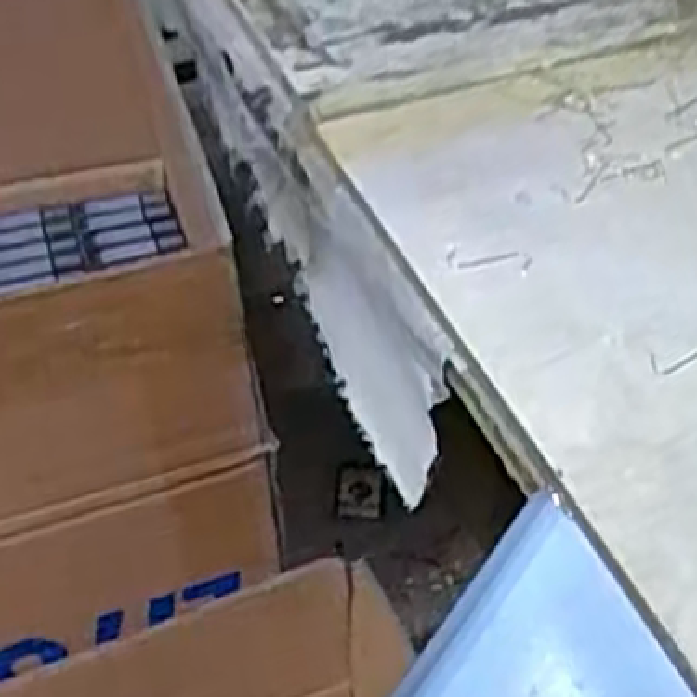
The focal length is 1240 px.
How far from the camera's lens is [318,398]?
68.8 centimetres

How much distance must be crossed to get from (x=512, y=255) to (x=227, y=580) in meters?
0.34

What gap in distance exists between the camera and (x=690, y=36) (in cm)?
65.6

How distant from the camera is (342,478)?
724 millimetres

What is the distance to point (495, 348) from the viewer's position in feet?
1.60

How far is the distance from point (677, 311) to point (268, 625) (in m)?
0.39

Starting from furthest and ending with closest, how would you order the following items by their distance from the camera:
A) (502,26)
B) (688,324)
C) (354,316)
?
(502,26) → (354,316) → (688,324)

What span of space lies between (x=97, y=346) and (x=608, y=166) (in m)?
0.26

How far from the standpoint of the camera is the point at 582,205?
0.54 meters

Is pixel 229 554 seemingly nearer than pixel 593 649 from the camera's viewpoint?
No

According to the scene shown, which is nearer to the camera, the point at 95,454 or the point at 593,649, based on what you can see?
the point at 593,649

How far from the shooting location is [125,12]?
2.605ft

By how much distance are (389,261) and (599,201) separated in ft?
0.32

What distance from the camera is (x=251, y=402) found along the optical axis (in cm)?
67.4

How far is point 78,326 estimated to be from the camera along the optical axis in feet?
1.97

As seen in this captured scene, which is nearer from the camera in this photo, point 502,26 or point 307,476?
point 502,26

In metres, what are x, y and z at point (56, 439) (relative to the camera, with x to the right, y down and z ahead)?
(-0.149, 0.047, 0.644)

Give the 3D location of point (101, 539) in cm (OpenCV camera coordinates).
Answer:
(-13.9, 10.8, 70.4)

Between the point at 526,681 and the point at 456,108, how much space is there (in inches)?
11.68

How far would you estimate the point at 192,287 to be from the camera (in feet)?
1.98

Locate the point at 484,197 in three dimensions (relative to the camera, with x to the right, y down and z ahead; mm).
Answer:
(59, -66, 544)

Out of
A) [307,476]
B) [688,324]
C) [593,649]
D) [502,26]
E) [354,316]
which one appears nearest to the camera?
[593,649]

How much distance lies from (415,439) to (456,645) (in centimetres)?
13.9
